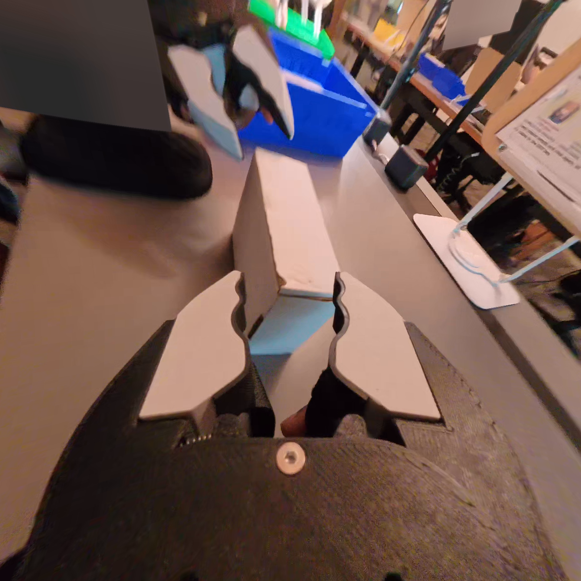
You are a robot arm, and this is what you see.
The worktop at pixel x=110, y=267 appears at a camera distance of 22.3 cm.
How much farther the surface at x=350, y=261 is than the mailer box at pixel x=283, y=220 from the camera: 17.5 cm.
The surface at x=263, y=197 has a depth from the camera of 18.7 cm.
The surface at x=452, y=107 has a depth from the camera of 159.3 cm.
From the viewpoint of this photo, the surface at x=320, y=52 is 68.7 cm away.
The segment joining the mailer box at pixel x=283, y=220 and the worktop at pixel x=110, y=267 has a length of 16.8 cm.
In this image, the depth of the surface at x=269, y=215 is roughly 17.7 cm.
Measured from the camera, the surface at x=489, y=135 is 41.9 cm away.
